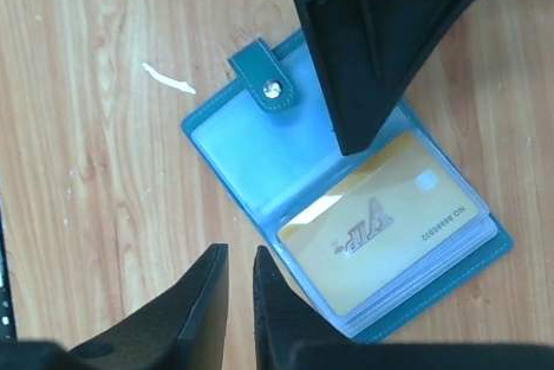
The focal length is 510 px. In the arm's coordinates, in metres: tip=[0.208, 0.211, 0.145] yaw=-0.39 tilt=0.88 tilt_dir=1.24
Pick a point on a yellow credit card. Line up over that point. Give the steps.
Yellow credit card: pixel (396, 206)
Where the gripper would land: (265, 230)
Error right in the picture ≈ 0.066 m
Error up in the picture ≈ 0.013 m
Picture right, in the arm's axes = (cos(yaw), sin(yaw)) = (cos(-0.39), sin(-0.39)) = (0.925, -0.380)
Picture up, in the arm's axes = (-sin(yaw), cos(yaw)) = (0.380, 0.925)
Move = error right × picture right + error up × picture up = 0.066 × (0.925, -0.380) + 0.013 × (0.380, 0.925) = (0.066, -0.013) m
Goal = tip + move = (0.208, 0.211) + (0.066, -0.013) = (0.274, 0.198) m
Length of the move = √(0.066² + (-0.013)²) = 0.067 m
Lined up before moving (within 0.02 m)? 0.067 ≥ 0.02, so no
